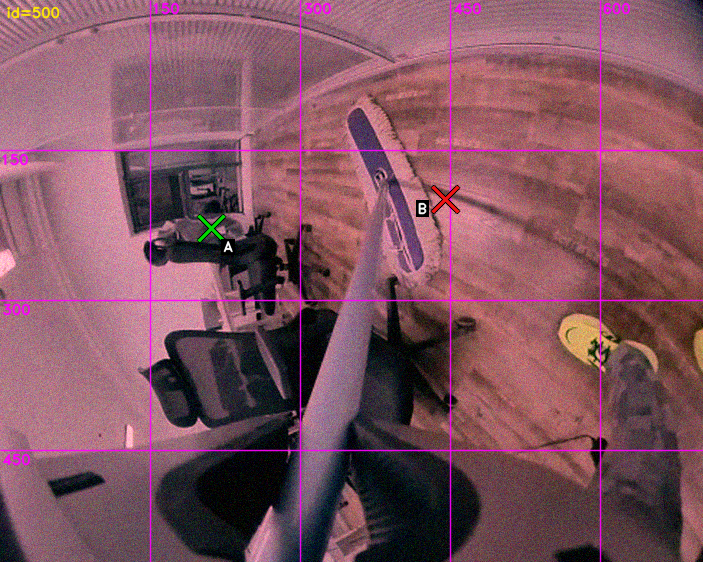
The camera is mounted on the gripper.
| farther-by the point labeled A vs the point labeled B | 1.36 m. |
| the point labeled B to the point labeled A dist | 2.45 m. |
